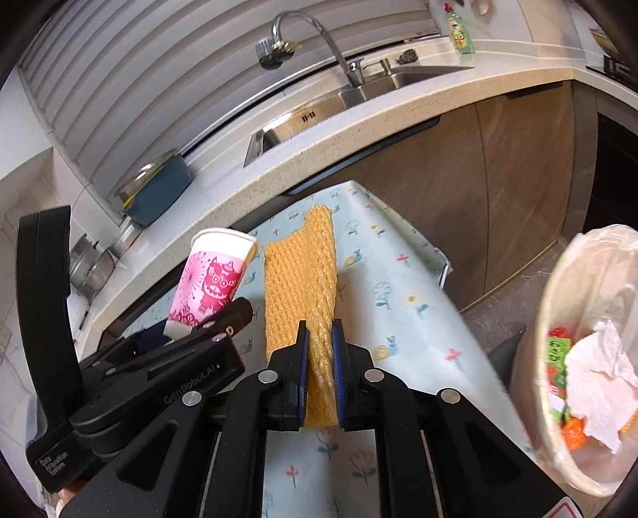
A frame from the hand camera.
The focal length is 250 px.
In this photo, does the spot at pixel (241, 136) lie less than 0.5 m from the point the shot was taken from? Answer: no
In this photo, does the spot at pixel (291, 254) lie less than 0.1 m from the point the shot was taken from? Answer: no
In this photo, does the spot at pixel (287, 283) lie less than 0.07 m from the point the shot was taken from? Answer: no
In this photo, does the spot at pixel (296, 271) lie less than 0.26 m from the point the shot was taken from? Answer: yes
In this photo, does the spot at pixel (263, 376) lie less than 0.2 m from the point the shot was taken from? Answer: yes
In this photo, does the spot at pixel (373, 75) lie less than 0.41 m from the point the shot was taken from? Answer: no
